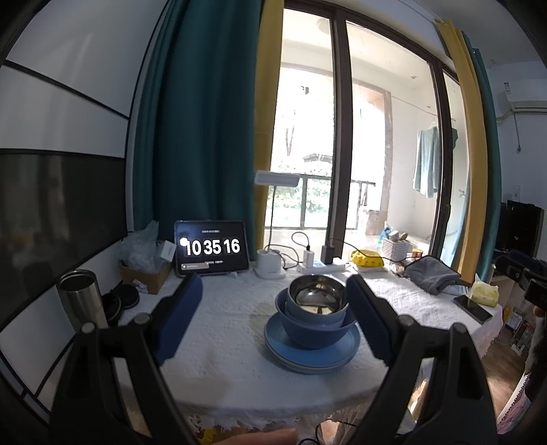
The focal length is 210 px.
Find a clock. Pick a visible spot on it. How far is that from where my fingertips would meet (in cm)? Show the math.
Where the fingertips would meet: pixel (271, 275), depth ≈ 13.1 cm
Clock: pixel (208, 246), depth ≈ 66.5 cm
Ahead = object depth − fingertip depth = 66.5 − 13.1 = 53.4 cm
Right of the fingertips ≈ -21.1 cm
Down from the fingertips ≈ 4.9 cm
Total distance = √(ahead² + right² + down²) = √(53.4² + (-21.1)² + 4.9²) = 57.6 cm
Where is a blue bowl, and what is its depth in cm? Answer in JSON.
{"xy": [306, 335], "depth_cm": 30.8}
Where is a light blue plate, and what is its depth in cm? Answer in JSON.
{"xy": [327, 359], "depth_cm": 31.8}
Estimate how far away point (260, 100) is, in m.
0.624
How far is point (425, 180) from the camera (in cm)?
169.0
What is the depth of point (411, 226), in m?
2.473
